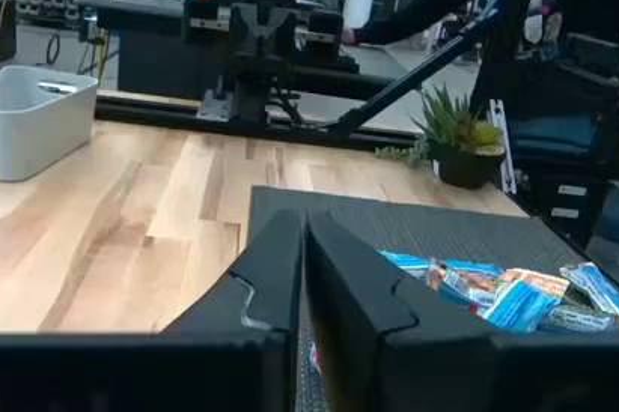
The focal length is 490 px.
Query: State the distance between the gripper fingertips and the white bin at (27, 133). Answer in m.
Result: Close to 0.443 m.
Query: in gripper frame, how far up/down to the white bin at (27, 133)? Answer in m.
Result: The gripper should go 0.097 m down.
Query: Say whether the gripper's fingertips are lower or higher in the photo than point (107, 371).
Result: The gripper's fingertips are higher in the photo.
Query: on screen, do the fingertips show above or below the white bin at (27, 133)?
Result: The fingertips appear below the white bin at (27, 133) in the photo.
